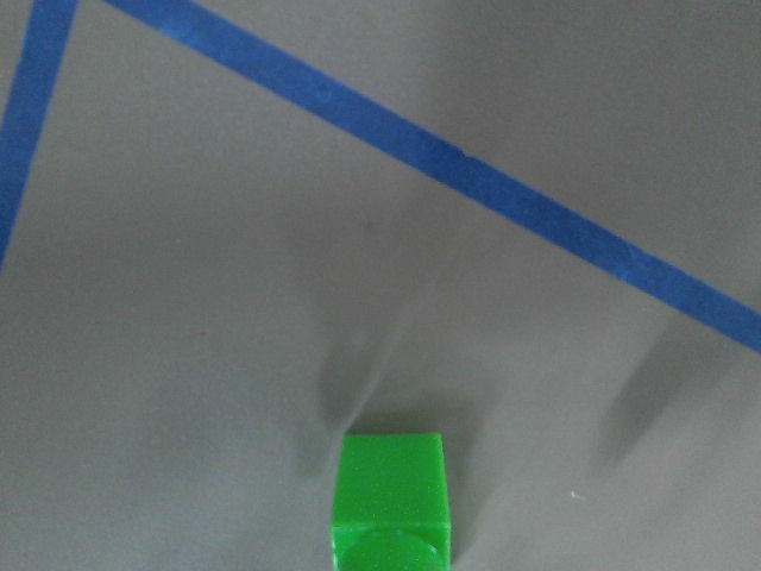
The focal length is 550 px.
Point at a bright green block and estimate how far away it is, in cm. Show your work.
Position in the image: (392, 501)
Opposite edges: (333, 502), (448, 502)
Apparent span = 448 - 333 = 115 px
True span ≈ 3.1 cm
Distance from the camera = focal length · true span / apparent span = 550 · 3.1 / 115 = 14.8 cm
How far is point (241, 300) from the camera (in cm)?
15.7
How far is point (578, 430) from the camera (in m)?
0.170
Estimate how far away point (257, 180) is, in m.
0.144
